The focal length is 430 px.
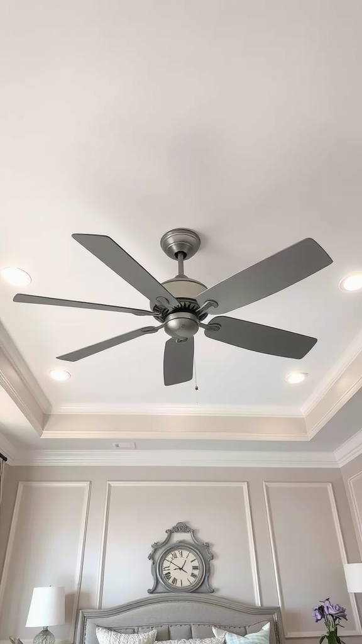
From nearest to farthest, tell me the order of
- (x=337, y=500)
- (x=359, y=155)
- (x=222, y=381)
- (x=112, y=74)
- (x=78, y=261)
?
(x=112, y=74)
(x=359, y=155)
(x=78, y=261)
(x=222, y=381)
(x=337, y=500)

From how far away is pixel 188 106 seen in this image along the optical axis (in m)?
1.50

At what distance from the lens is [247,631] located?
328 cm

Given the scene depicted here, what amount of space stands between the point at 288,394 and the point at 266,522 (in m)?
1.20

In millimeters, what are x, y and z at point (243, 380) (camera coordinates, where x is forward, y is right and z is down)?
(3354, 487, 453)

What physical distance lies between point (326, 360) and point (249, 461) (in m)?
1.52

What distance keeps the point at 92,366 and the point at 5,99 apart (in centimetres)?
199

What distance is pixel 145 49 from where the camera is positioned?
1.35 metres

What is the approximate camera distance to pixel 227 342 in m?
1.93

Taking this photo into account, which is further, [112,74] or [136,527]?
[136,527]

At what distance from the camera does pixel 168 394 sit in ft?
11.7

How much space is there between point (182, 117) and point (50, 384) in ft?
8.03

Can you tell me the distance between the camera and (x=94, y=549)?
363 cm

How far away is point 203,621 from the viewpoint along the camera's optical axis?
333 centimetres

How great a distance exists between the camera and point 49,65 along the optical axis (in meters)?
1.39

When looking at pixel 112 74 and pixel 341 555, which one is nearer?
pixel 112 74

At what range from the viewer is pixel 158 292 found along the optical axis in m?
1.59

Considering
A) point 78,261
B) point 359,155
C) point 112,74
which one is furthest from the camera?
point 78,261

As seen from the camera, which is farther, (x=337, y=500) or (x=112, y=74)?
(x=337, y=500)

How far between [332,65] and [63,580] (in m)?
3.89

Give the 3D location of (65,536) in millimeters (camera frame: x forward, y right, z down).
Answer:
(3678, -990, 1828)

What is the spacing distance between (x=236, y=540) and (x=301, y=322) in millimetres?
2188

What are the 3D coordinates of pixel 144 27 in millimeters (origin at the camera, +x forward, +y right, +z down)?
(1293, -108, -884)
